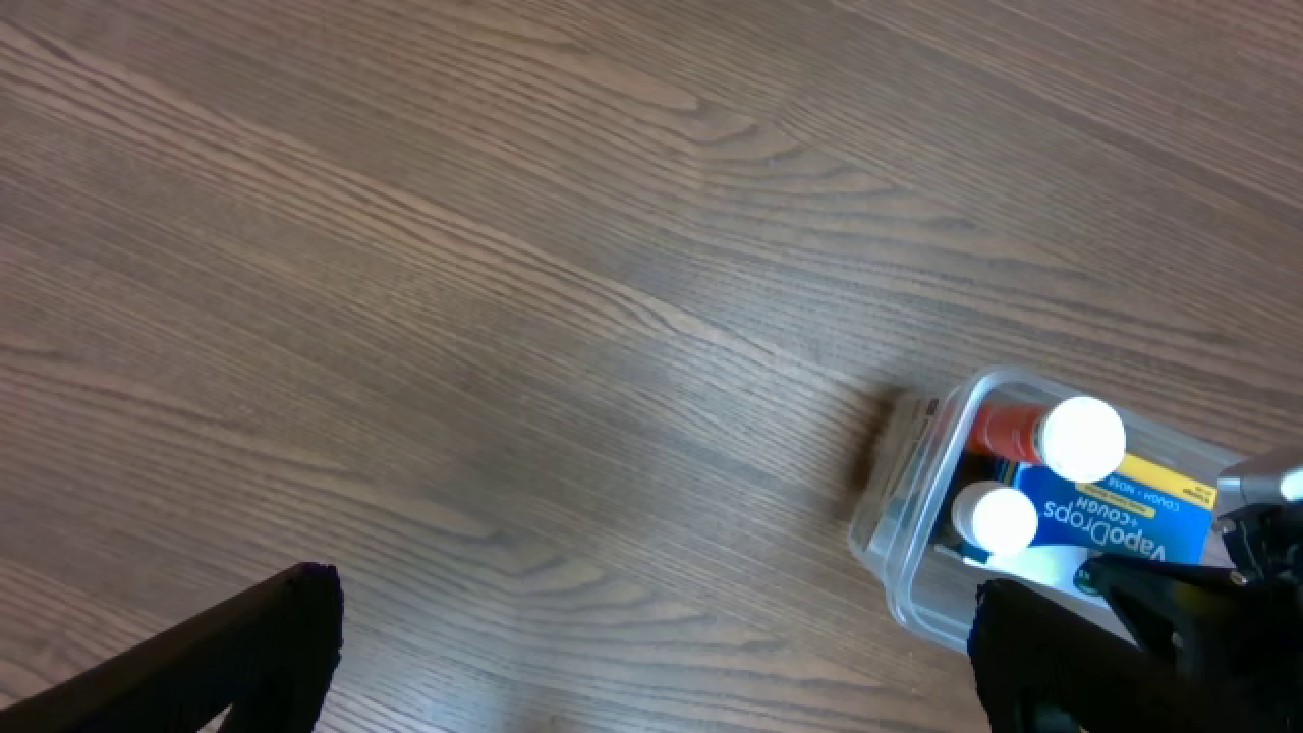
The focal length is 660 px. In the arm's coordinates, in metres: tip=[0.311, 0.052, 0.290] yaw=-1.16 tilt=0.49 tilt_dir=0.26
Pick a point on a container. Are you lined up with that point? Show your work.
Container: pixel (898, 567)
Spot straight below the gripper: (613, 439)
Error right in the image ≈ 0.130 m
Error up in the image ≈ -0.051 m
Image right, in the arm's axes = (cos(yaw), sin(yaw)) = (cos(-1.16), sin(-1.16)) = (0.399, -0.917)
Image up, in the arm's axes = (-sin(yaw), cos(yaw)) = (0.917, 0.399)
Move = error right * image right + error up * image up = 0.130 * (0.399, -0.917) + (-0.051) * (0.917, 0.399) = (0.005, -0.140) m
New position = tip + move = (0.311, 0.052) + (0.005, -0.140) = (0.316, -0.088) m
Distance to move = sqrt(0.005^2 + (-0.140)^2) = 0.140 m
Lined up (within 0.02 m)? 0.140 >= 0.02, so no
